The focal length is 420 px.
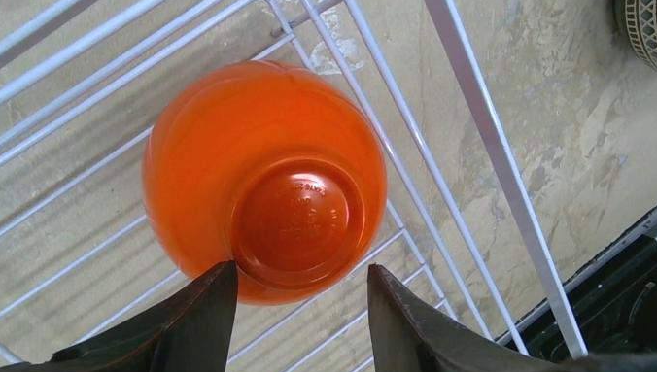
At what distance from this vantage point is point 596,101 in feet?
0.944

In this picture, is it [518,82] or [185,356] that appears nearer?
[185,356]

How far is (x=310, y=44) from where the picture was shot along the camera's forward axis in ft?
0.715

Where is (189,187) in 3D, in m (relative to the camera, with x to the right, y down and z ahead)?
(-0.049, 0.001, 0.147)

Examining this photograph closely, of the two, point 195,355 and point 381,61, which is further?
point 381,61

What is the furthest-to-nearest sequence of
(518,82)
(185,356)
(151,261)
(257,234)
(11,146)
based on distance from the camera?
(518,82)
(151,261)
(11,146)
(257,234)
(185,356)

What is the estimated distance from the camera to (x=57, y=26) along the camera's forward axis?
7.11 inches

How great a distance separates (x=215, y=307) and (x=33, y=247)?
145mm

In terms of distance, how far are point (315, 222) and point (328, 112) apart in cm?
4.0

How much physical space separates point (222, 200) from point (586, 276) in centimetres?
31.8

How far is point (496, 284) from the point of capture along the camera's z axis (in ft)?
1.005

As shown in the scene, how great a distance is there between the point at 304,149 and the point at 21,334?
189 millimetres

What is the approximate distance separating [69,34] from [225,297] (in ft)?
0.468

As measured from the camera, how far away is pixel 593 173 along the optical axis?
306 millimetres

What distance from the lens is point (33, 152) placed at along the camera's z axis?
192mm

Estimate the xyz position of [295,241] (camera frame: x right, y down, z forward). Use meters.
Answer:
(-0.011, 0.019, 0.146)

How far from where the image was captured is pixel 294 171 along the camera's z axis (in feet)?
0.463

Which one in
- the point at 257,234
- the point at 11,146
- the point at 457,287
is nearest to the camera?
the point at 257,234

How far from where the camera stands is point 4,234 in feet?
0.646

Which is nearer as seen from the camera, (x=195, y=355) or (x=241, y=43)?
(x=195, y=355)

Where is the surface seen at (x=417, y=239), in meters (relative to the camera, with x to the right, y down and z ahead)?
(0.057, 0.035, 0.272)

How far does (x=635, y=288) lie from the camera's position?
0.331 m

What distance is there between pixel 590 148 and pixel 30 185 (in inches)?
13.50
